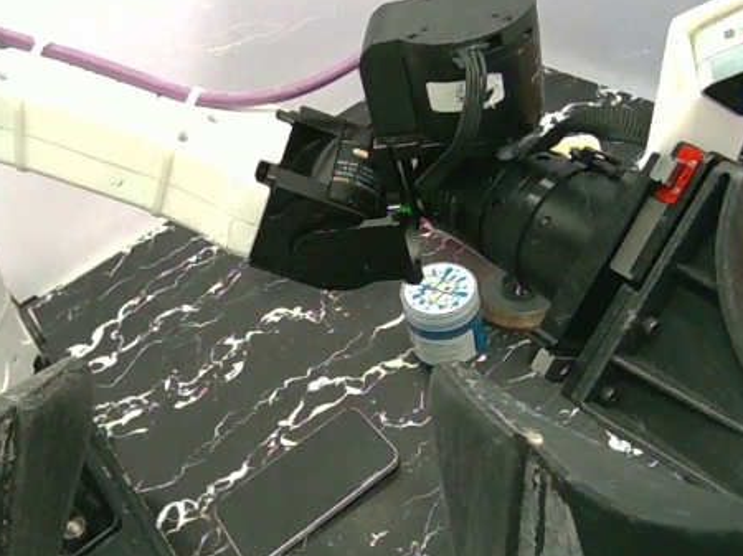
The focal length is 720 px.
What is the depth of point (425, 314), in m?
0.59
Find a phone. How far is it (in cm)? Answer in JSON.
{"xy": [271, 512], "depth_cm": 57.0}
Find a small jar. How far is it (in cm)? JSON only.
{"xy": [436, 302], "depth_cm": 58.9}
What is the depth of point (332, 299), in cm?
72.6
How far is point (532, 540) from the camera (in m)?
0.09
